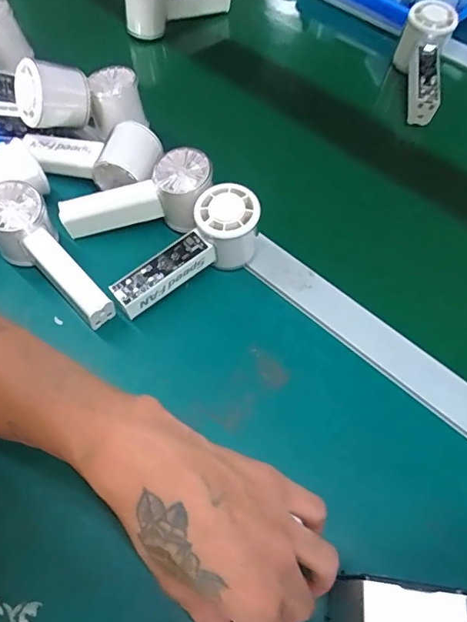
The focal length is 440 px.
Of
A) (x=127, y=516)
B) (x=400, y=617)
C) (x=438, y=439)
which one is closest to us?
(x=127, y=516)

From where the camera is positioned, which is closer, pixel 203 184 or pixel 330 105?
pixel 203 184

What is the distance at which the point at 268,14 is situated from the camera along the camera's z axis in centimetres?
86.0

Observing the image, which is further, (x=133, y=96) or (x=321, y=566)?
(x=133, y=96)

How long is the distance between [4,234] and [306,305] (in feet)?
0.913

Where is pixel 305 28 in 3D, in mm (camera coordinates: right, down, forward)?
(113, -451, 777)

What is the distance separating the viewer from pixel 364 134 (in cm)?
60.9

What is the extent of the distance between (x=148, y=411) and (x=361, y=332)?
242 mm

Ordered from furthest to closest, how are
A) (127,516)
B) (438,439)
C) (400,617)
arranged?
(438,439) > (400,617) > (127,516)

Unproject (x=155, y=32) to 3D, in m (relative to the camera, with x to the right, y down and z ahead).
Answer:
(-0.111, -0.381, 0.649)

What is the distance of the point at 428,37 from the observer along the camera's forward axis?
58.4 centimetres

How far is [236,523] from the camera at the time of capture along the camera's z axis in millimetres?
206

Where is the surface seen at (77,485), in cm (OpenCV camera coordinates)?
(-12.0, 13.4, 31.6)

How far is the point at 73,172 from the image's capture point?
45.2 centimetres

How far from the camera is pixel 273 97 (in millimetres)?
617

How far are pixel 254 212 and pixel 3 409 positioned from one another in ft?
0.836

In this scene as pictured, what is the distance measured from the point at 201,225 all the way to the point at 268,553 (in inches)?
10.62

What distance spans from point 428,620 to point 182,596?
13.1 centimetres

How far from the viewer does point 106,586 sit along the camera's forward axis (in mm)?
280

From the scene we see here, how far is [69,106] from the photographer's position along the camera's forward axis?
1.519 feet

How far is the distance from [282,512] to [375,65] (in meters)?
0.731

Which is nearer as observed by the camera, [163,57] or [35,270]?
[35,270]

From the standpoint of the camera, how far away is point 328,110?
0.622 meters
